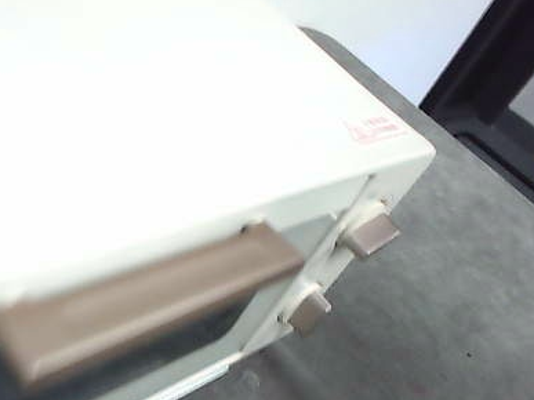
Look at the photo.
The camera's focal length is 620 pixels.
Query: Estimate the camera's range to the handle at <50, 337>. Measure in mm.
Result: 196mm
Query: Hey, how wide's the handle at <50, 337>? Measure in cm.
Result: 2.6cm
